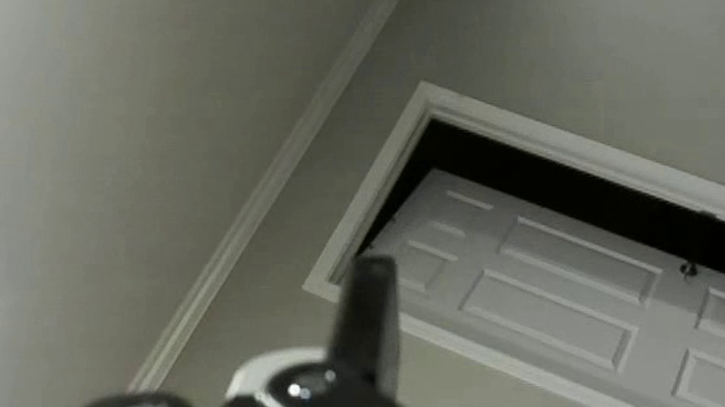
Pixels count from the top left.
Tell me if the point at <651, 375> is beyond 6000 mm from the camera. no
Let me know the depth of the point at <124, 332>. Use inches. 121.2 in
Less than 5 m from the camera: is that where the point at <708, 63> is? yes
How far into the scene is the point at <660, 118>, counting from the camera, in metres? 3.367 m
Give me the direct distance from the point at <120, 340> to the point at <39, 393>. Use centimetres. 32.6 cm
